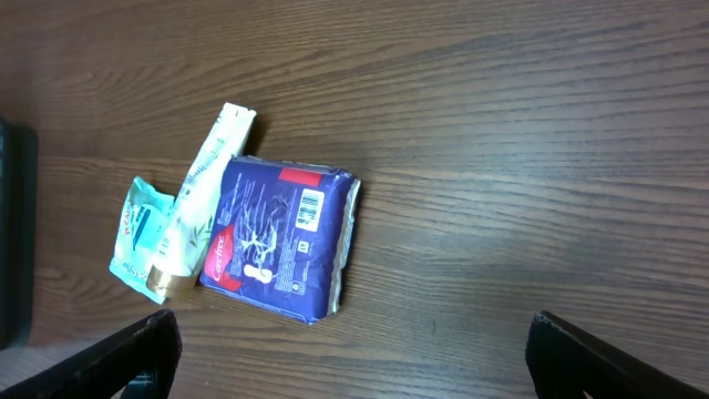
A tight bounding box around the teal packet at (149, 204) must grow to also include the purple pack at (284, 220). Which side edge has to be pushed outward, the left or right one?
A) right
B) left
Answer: A
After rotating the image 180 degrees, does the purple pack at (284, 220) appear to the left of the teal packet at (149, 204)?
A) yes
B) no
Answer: A
